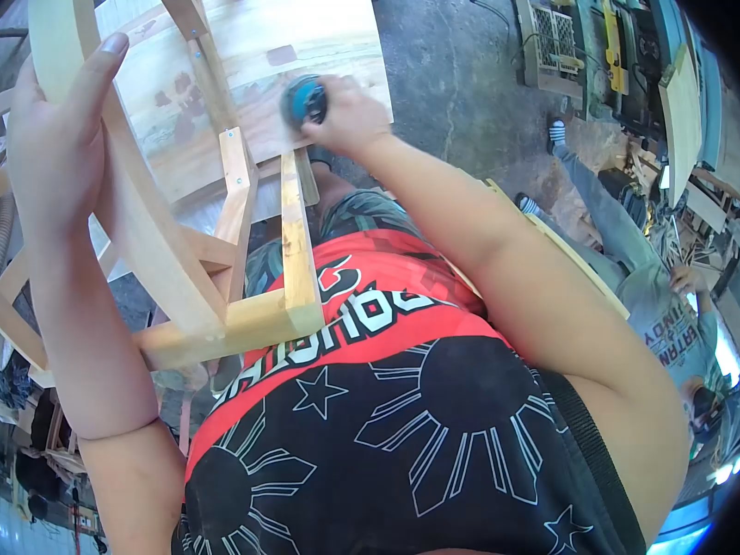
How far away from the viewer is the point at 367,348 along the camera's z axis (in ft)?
0.63

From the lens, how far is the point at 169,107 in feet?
1.12

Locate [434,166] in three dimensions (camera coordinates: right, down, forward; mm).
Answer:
(78, -130, 313)

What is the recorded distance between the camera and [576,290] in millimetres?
191

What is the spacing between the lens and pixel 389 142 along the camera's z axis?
0.35m

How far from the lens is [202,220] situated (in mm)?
572

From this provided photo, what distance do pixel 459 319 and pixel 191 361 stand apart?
0.24 m

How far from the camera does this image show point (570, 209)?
1564 mm

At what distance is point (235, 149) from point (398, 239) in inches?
12.35

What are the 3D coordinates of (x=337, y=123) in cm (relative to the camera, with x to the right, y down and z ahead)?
(-4.1, -21.7, 35.7)

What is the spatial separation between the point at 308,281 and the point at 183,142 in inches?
16.20

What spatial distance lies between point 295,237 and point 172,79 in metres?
0.40

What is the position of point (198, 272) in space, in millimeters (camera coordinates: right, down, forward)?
(-126, -4, 183)

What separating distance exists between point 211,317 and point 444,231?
10.15 inches

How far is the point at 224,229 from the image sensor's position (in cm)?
31.4

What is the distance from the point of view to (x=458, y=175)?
297 mm

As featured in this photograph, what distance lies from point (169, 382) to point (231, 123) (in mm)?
1325

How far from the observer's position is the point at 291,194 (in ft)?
1.15
